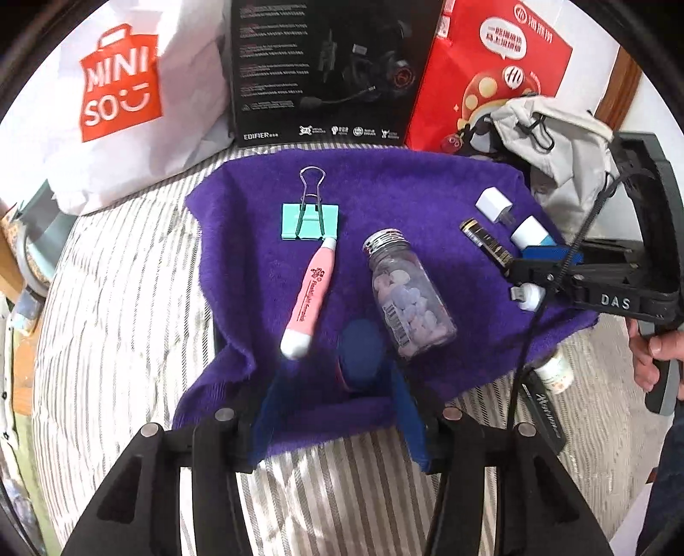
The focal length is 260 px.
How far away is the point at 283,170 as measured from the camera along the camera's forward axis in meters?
0.21

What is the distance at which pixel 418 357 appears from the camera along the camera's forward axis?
15.7 centimetres

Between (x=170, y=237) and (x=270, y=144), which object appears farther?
(x=270, y=144)

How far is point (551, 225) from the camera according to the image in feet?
0.73

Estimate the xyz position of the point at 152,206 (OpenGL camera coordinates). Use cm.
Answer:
(-19.3, 7.7, -21.2)

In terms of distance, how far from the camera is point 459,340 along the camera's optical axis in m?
0.17

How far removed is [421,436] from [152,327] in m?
0.18

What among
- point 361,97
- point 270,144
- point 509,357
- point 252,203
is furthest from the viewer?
point 270,144

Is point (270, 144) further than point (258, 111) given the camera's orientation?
Yes

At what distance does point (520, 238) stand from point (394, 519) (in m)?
0.26

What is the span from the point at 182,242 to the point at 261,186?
8.2 cm

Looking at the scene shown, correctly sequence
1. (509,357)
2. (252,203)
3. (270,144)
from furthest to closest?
(270,144), (252,203), (509,357)

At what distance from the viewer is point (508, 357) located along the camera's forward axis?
13.0 cm

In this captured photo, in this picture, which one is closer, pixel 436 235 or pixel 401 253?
pixel 401 253

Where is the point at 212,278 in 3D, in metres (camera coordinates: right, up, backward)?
(-0.073, 0.001, -0.135)

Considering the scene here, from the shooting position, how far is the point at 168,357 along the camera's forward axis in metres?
0.14

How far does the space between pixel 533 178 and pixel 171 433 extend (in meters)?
0.44

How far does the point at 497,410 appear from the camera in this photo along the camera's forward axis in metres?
0.14

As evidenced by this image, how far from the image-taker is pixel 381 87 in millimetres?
238

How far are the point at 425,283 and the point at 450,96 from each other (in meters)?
0.25

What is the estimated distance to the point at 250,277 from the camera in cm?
16.7

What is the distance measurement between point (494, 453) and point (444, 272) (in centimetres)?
15.6

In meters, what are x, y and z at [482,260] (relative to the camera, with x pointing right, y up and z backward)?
(0.127, 0.018, -0.213)
